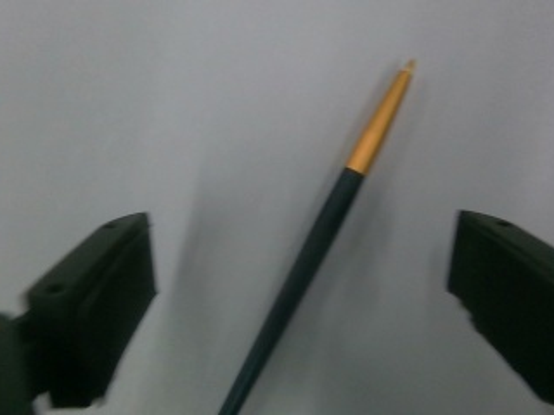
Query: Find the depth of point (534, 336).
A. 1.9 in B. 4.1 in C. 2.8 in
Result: C. 2.8 in
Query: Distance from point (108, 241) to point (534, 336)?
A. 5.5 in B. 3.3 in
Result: B. 3.3 in
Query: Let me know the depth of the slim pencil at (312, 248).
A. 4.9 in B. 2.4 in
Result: A. 4.9 in
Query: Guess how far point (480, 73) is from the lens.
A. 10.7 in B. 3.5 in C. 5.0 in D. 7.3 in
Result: C. 5.0 in
